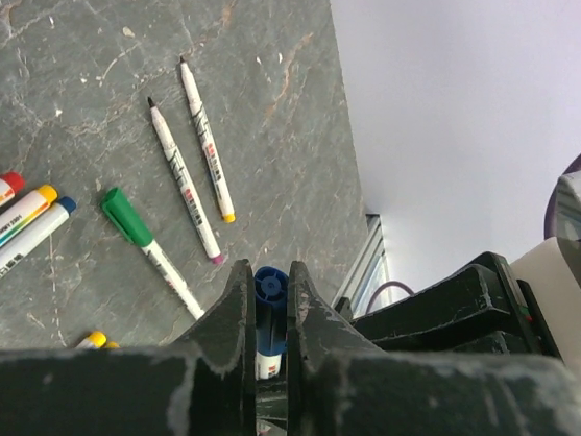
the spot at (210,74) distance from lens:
330 millimeters.
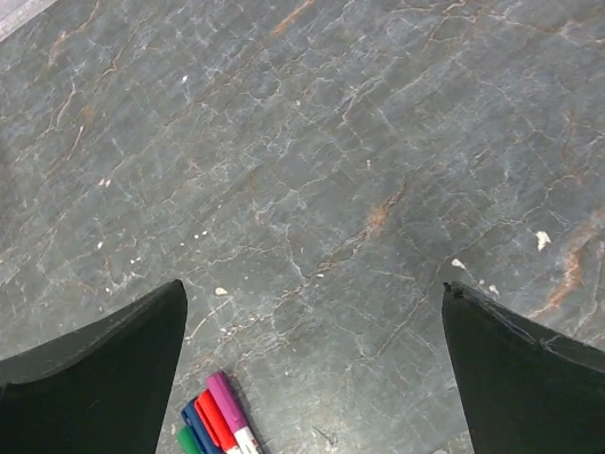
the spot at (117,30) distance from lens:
408 millimeters.
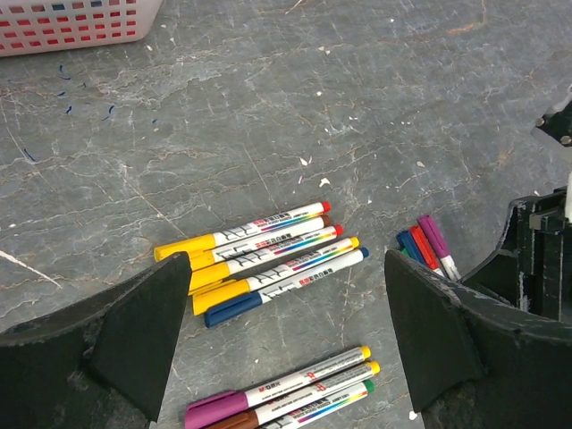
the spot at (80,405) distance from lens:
71 millimeters.
